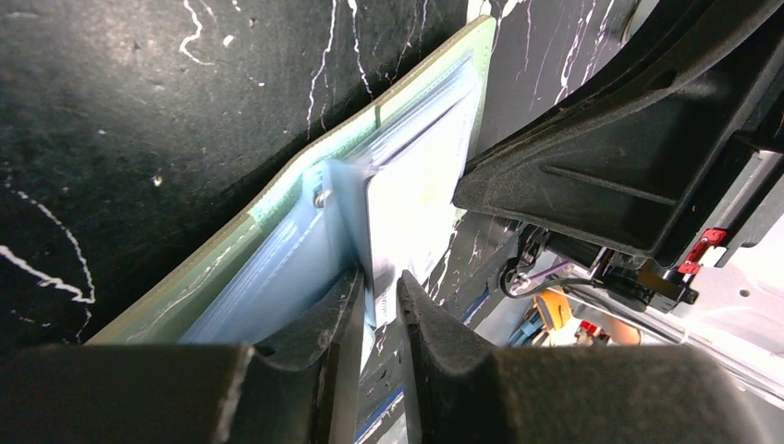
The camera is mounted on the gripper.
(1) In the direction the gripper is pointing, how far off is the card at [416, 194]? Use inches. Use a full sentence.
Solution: The approach depth from the fingertips to the card at [416, 194] is about 0.4 in.
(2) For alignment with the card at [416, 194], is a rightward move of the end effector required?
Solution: Yes.
